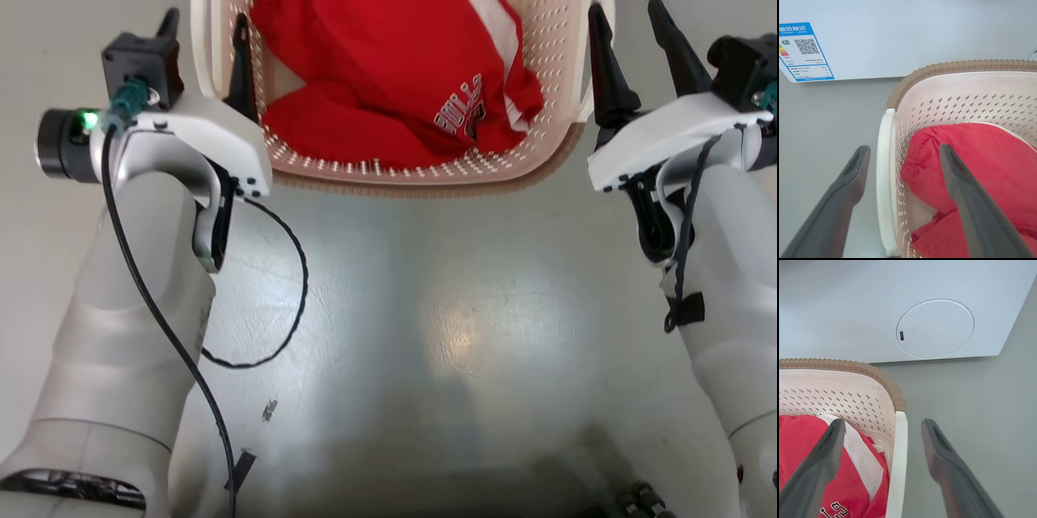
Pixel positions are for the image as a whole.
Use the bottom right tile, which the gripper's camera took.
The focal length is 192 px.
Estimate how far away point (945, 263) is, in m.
0.214
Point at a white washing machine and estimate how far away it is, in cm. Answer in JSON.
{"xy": [825, 309], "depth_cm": 28.7}
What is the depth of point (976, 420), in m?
0.312
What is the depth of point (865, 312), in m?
0.285
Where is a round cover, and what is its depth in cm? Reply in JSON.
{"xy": [934, 328], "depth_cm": 30.1}
